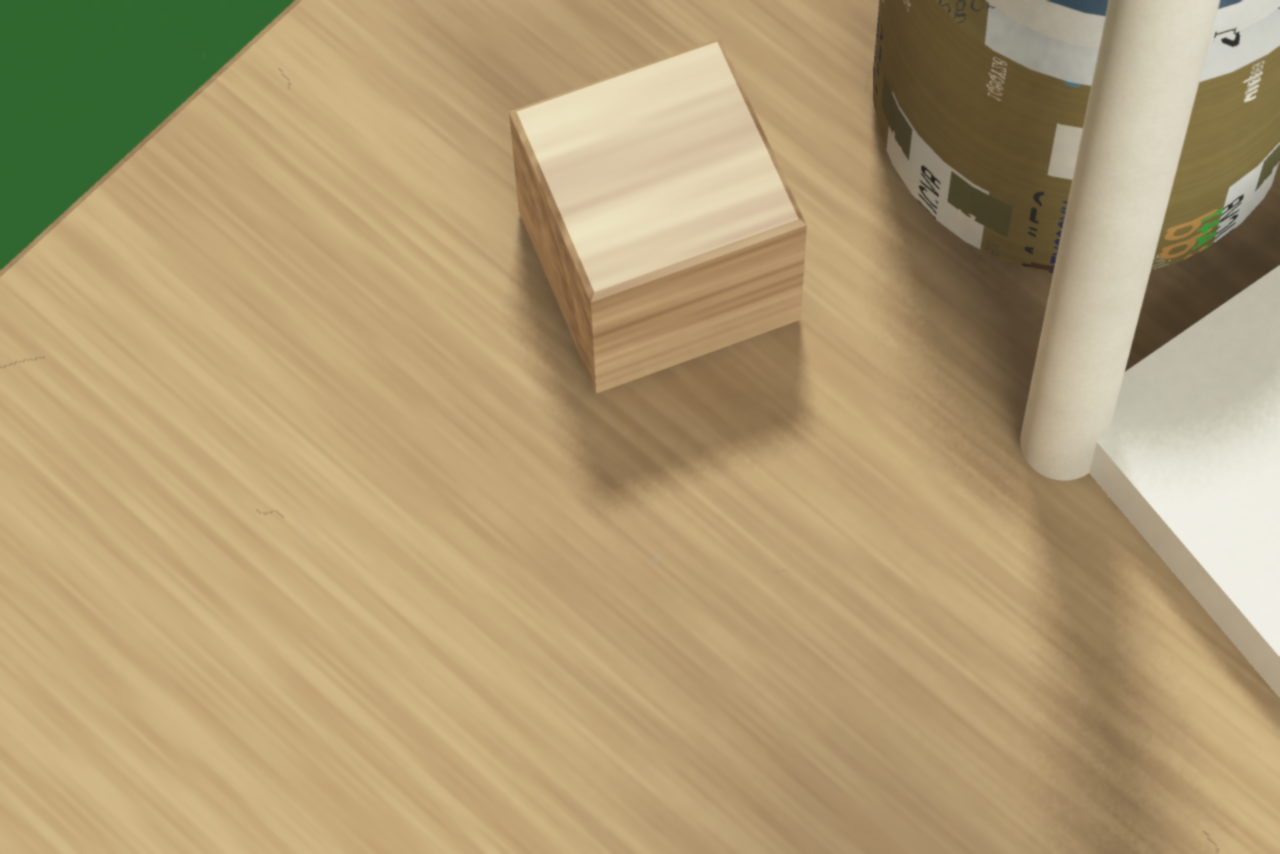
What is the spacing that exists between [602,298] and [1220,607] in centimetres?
12.6

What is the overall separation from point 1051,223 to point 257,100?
16.0 centimetres

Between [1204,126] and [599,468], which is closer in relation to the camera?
[1204,126]

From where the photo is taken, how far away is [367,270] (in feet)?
2.311

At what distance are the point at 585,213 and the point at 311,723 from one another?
106 mm

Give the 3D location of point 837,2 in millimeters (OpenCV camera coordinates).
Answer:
(39, -85, 727)

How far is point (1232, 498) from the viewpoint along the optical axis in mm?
666

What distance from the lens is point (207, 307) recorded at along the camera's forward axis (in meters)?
0.702

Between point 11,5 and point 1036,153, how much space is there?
3.622 ft

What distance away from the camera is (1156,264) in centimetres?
69.4

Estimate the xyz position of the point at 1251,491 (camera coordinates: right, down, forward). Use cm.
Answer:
(11.2, 1.2, 66.6)

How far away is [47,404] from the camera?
2.276 ft

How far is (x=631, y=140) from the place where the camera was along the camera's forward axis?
0.668 metres

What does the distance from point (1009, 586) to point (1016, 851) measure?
0.051m

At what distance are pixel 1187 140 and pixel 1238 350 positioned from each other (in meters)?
0.049

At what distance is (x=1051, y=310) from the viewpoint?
630mm

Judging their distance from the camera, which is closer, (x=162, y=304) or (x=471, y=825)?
(x=471, y=825)

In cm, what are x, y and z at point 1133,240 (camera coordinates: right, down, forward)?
(8.0, -3.0, 59.3)

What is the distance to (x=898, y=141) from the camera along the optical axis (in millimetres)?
695

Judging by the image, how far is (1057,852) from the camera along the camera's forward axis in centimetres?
65.5
